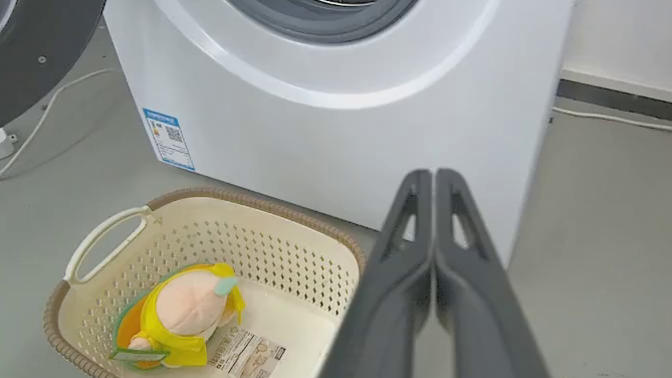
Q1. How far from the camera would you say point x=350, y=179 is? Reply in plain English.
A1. Point x=350, y=179 sits about 701 mm away.

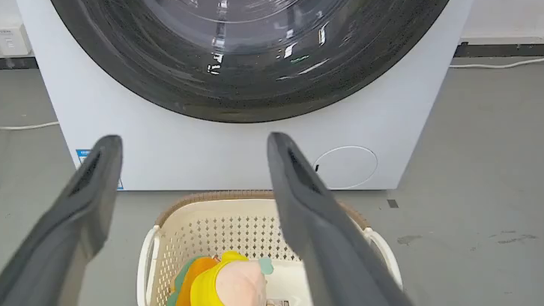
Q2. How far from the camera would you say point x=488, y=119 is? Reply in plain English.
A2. Point x=488, y=119 sits about 1001 mm away.

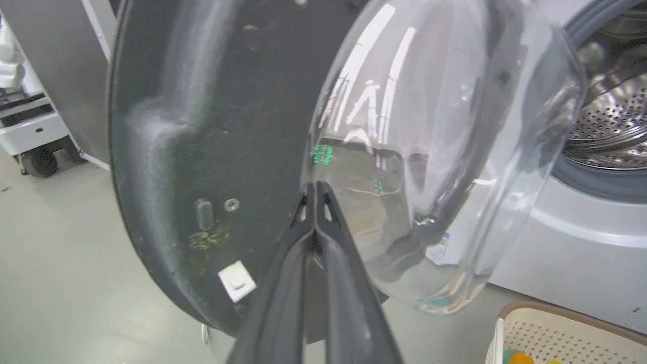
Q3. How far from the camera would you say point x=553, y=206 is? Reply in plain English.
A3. Point x=553, y=206 sits about 439 mm away.

